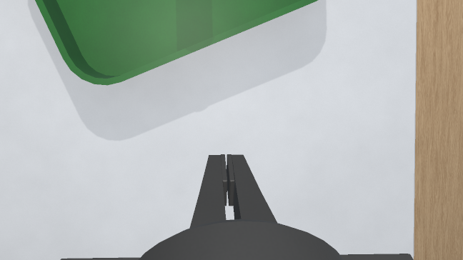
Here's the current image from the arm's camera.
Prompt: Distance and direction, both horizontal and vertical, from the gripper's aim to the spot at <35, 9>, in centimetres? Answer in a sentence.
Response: Shift 13cm to the left and 5cm up.

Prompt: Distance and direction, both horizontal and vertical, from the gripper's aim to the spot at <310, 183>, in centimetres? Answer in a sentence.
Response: Shift 7cm to the right and 7cm down.

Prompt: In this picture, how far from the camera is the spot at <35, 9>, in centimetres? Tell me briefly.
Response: Around 22cm.

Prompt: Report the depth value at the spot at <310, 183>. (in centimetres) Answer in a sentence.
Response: That's 25cm.

